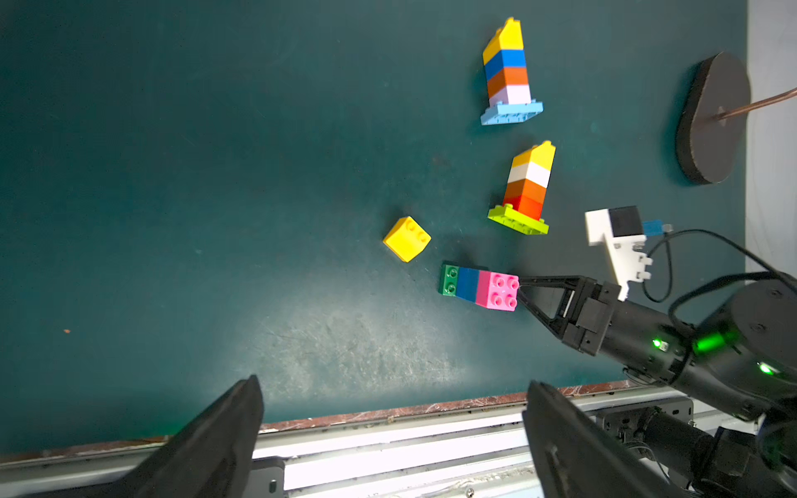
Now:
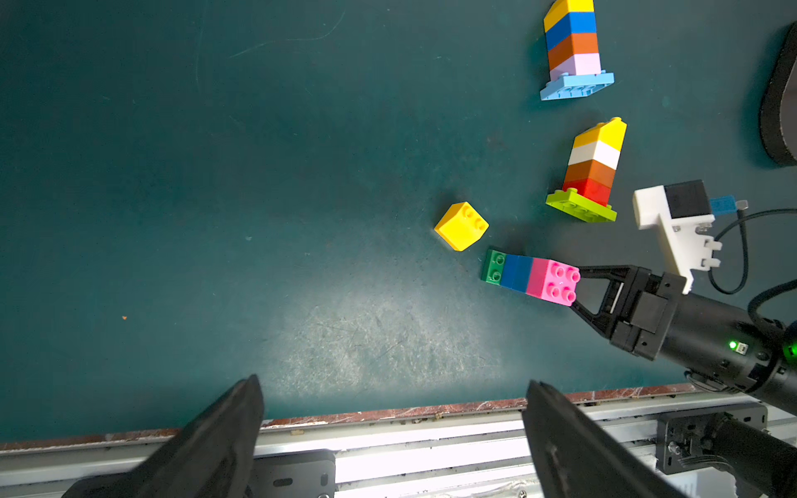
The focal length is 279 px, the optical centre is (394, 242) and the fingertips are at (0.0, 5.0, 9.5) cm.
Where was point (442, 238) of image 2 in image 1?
[390, 250]
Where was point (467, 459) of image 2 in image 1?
[417, 460]
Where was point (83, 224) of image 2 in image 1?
[25, 239]
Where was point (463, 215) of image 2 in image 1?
[406, 228]
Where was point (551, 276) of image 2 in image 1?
[494, 286]
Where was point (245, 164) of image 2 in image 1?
[196, 181]
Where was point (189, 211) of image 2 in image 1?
[137, 225]
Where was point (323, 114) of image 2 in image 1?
[275, 134]
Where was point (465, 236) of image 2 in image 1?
[409, 248]
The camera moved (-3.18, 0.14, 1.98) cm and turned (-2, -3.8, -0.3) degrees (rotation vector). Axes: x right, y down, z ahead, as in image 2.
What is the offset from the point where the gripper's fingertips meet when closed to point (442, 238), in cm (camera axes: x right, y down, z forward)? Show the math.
Match in image 1: (390, 250)
Lens distortion: small
With the camera's turn undone = (390, 250) rotated by (2, 3.8, 0.3) degrees = (409, 240)
Shift in x = 409 - 442 = -33 px
Pixels from centre = 409 - 394 = 15 px
Depth = (focal length * move right - pixels from centre * move ahead) / shift = (279 * (-3.18) - 15 * 1.98) / (-33) = (-887.22 - 29.7) / (-33) = -916.92 / (-33) = 27.8 cm
Right of the camera = (x - centre x) * depth / focal length = (442 - 394) * 27.8 / 279 = 4.8 cm
Down from the camera = (y - centre y) * depth / focal length = (238 - 242) * 27.8 / 279 = -0.4 cm
Offset = (right, down, depth) - fingertips = (4.8, -0.4, 27.8) - (0.0, 5.0, 9.5) = (4.8, -5.4, 18.3) cm
Is that point where the fingertips would close? no
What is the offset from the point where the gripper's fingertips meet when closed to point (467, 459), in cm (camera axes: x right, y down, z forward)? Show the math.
Match in image 1: (417, 460)
Lens distortion: small
With the camera's turn undone = (417, 460) rotated by (2, 3.8, 0.3) degrees = (434, 446)
Shift in x = 434 - 467 = -33 px
Pixels from centre = 434 - 394 = 40 px
Depth = (focal length * move right - pixels from centre * move ahead) / shift = (279 * (-3.18) - 40 * 1.98) / (-33) = (-887.22 - 79.2) / (-33) = -966.42 / (-33) = 29.3 cm
Right of the camera ~ 7.6 cm
Down from the camera ~ 21.3 cm
Offset = (right, down, depth) - fingertips = (7.6, 21.3, 29.3) - (0.0, 5.0, 9.5) = (7.6, 16.3, 19.8) cm
Is that point where the fingertips would close? no
